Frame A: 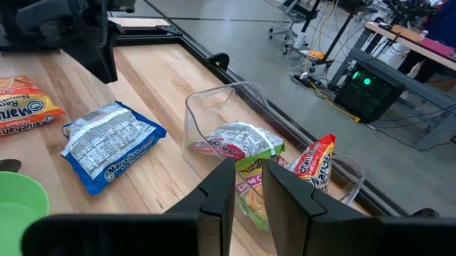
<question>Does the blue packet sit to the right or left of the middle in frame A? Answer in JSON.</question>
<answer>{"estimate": "left"}</answer>
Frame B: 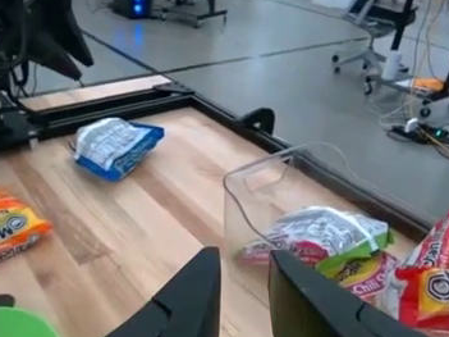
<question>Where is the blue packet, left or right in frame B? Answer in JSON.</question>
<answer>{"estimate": "left"}</answer>
